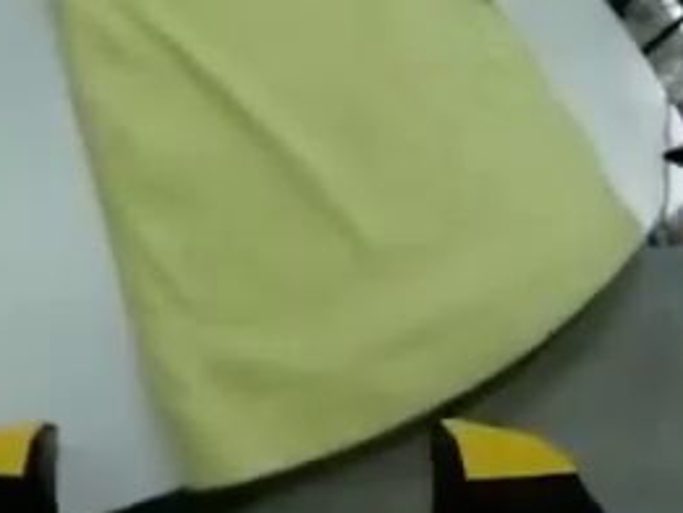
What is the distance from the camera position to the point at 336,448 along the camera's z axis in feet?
0.557

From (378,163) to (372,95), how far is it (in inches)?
1.61

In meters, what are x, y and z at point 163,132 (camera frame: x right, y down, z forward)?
(-0.060, -0.042, 0.177)

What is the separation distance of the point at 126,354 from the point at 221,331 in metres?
0.030

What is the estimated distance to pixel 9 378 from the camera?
12.2 cm

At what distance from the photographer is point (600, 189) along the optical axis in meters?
0.380

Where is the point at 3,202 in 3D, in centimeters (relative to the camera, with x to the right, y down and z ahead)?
(-9.6, -1.4, 13.7)

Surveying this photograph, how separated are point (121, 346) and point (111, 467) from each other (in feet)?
0.113

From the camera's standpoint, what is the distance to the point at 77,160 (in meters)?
0.156

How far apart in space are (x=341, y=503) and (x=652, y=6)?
2.340 metres

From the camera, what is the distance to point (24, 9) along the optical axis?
164 millimetres

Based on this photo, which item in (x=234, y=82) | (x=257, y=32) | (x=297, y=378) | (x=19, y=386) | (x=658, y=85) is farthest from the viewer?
(x=658, y=85)

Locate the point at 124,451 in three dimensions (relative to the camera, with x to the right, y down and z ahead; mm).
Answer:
(-55, 53, 133)

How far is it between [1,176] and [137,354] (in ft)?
0.218

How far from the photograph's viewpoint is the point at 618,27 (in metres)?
0.744

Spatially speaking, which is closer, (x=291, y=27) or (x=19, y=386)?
(x=19, y=386)

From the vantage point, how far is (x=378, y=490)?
0.177m

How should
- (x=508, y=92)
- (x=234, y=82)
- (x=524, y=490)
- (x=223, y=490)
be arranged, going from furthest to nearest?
(x=508, y=92) → (x=234, y=82) → (x=223, y=490) → (x=524, y=490)

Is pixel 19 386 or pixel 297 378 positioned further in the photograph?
pixel 297 378

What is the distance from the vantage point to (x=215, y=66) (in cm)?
20.3

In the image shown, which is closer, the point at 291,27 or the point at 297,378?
the point at 297,378

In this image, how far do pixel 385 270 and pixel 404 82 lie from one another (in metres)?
0.114

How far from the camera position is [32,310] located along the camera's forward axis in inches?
5.20
